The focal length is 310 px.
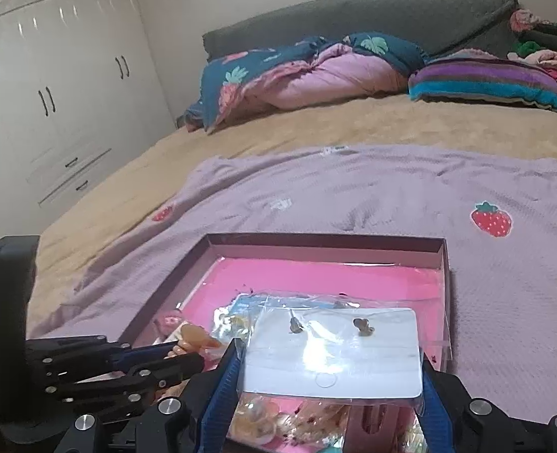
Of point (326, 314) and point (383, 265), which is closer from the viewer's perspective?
point (326, 314)

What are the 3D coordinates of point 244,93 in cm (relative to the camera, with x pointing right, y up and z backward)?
(-15.5, 56.1, -121.2)

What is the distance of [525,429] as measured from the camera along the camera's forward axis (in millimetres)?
49

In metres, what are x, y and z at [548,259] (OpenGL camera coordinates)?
(0.294, -0.025, -0.241)

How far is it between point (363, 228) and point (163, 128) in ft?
9.256

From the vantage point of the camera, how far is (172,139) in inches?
61.67

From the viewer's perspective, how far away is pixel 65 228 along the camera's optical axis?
3.082 ft

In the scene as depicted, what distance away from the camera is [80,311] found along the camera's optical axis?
42.6cm

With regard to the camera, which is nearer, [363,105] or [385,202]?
[385,202]

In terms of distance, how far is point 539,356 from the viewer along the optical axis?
0.165 m

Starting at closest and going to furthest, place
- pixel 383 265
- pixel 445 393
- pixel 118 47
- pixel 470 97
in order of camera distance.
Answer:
pixel 445 393
pixel 383 265
pixel 470 97
pixel 118 47

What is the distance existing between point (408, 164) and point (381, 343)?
1.563ft

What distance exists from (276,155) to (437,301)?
49.8cm

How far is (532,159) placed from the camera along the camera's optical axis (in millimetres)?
448

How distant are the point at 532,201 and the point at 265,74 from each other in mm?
1095

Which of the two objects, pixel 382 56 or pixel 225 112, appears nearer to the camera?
pixel 382 56

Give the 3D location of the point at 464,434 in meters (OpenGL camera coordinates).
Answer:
(0.045, -0.051, -0.053)

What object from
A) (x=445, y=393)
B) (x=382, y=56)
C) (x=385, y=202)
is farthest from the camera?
(x=382, y=56)

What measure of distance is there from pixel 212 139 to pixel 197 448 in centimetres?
127.3

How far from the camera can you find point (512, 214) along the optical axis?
0.322m

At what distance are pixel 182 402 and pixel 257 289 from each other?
275mm

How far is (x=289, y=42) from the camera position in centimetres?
181.0

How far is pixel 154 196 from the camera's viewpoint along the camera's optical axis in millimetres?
813
